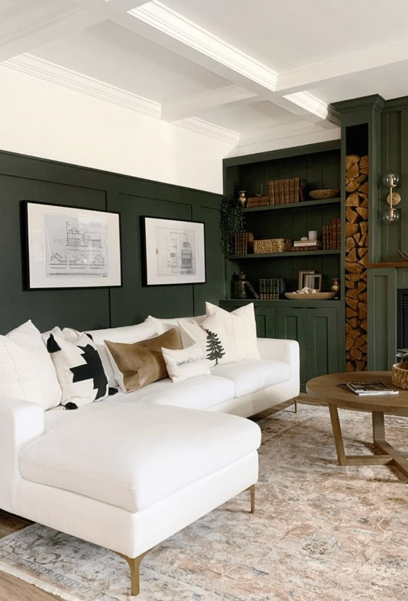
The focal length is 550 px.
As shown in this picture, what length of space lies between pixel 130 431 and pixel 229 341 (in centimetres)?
202

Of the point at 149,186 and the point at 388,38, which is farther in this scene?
the point at 149,186

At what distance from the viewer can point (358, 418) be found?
4.28 m

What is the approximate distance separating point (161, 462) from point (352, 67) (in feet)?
10.8

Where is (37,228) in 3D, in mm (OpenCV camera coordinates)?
(-1203, -524, 3938)

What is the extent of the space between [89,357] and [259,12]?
2316mm

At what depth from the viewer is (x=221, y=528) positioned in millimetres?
2510

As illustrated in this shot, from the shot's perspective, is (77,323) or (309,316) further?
(309,316)

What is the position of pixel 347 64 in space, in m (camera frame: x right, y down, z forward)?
(1.07, -1.75, 4.05)

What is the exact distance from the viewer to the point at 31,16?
3.09m

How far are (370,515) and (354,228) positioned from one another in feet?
9.91

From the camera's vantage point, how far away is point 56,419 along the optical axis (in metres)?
2.73

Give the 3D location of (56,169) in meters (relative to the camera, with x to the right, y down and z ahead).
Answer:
(-1.11, -0.99, 4.09)

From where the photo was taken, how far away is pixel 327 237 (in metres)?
5.51

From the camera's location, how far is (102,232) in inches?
175

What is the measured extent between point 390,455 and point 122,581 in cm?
187

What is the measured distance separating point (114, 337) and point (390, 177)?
2.84 m

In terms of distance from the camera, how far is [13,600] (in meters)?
1.98

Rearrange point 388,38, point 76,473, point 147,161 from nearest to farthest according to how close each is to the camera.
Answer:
point 76,473
point 388,38
point 147,161

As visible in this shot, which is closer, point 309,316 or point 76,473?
point 76,473

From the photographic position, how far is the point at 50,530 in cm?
254

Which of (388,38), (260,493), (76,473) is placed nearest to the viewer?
(76,473)

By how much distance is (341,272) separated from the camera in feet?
16.8
